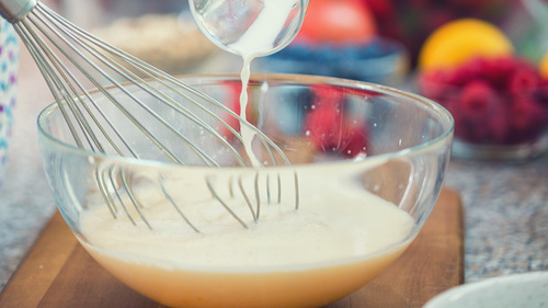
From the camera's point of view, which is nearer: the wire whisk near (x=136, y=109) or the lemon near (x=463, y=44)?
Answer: The wire whisk.
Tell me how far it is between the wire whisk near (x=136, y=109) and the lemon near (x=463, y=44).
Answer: 382 mm.
